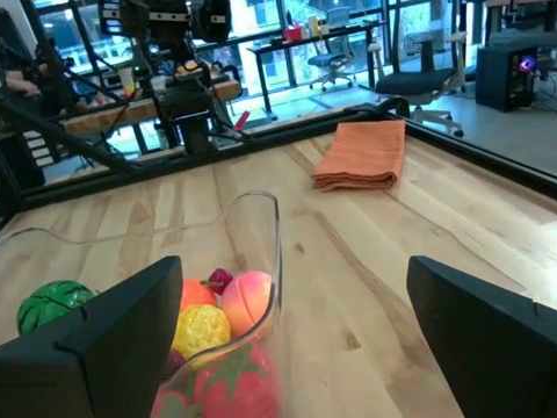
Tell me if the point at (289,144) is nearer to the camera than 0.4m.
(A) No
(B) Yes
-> A
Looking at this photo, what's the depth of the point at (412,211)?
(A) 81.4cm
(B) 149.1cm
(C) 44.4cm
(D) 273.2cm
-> C
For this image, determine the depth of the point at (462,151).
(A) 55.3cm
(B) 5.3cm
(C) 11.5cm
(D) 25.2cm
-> A
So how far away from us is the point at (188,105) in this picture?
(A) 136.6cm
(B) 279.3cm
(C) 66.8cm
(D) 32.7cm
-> C
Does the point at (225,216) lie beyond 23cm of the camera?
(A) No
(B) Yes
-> B
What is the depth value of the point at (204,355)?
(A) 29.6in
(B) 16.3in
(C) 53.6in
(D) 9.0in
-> D
